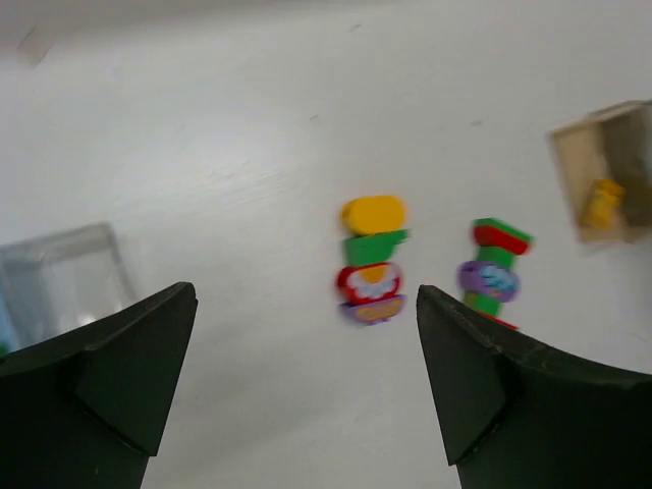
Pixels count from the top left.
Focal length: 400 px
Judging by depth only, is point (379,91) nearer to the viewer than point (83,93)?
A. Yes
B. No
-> B
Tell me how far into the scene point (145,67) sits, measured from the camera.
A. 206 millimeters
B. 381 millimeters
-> B
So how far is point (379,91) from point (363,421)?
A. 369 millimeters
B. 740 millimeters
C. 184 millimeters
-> A
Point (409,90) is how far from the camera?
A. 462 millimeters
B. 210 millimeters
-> A
